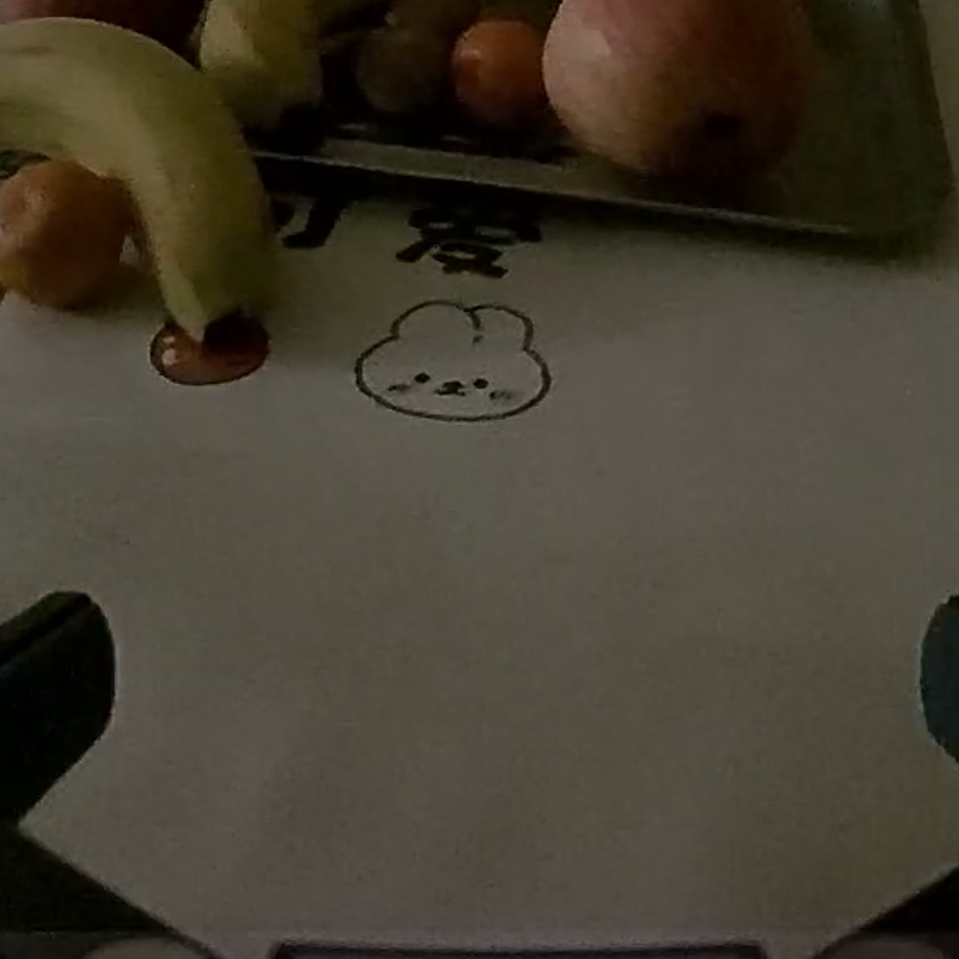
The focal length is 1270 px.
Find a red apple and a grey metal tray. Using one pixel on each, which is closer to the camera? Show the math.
Red apple: at (680, 58), depth ≈ 29.2 cm
Grey metal tray: at (869, 168), depth ≈ 33.9 cm
Depths: 29.2 < 33.9
Closer to the camera: red apple
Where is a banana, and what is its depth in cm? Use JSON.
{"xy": [111, 98], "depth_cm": 28.9}
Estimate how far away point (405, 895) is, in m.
0.171
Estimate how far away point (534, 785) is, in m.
0.188
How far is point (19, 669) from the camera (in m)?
0.104
